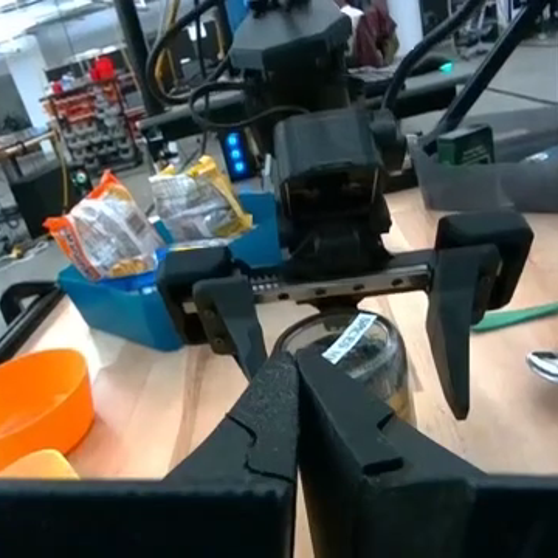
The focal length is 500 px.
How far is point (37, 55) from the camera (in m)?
4.49
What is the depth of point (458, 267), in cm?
23.5
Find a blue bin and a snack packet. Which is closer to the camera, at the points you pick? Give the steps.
Blue bin: at (121, 304), depth ≈ 47.8 cm
Snack packet: at (107, 237), depth ≈ 55.2 cm
Comparison: 47.8 < 55.2
Closer to the camera: blue bin
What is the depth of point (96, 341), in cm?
53.4
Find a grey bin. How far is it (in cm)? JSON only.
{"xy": [544, 177], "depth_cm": 51.0}
